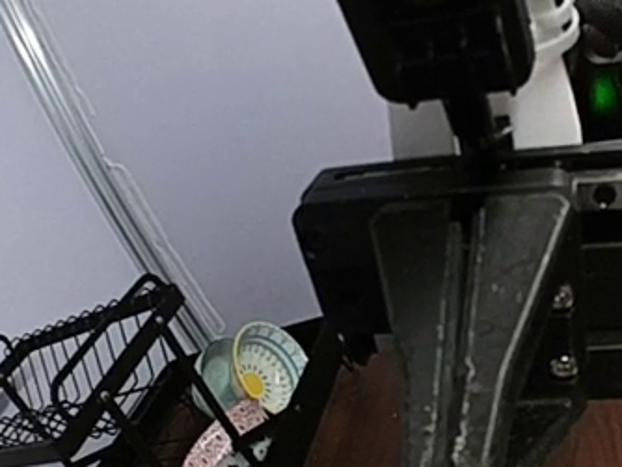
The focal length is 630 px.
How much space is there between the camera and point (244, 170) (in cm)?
85.4

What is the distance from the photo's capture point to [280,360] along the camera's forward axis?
753 millimetres

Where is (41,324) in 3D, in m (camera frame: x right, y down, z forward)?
(-0.361, 0.118, 0.783)

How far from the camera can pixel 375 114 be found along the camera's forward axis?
2.459 ft

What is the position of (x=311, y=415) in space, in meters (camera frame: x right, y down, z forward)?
(-0.002, 0.199, 0.669)

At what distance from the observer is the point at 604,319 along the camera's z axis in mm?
149

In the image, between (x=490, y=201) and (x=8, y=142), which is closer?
(x=490, y=201)

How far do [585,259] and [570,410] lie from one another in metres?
0.038

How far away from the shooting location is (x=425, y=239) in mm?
133

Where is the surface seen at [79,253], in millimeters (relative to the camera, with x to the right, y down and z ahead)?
(-339, 28, 875)

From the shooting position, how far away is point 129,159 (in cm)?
91.5

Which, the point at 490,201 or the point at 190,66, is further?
the point at 190,66

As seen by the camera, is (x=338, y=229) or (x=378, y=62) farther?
(x=338, y=229)

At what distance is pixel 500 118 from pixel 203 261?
841mm

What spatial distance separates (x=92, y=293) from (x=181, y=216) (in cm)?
17.6

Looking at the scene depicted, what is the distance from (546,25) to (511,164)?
36 mm

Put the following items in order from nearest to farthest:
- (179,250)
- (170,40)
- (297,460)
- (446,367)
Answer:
(446,367)
(297,460)
(170,40)
(179,250)

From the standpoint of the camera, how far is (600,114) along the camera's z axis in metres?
0.235

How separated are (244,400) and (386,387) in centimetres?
16.2

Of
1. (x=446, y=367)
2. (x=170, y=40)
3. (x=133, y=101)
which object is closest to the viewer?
(x=446, y=367)

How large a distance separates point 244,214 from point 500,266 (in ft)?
2.567

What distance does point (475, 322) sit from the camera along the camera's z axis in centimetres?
11.4

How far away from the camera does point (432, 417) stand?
0.106 metres
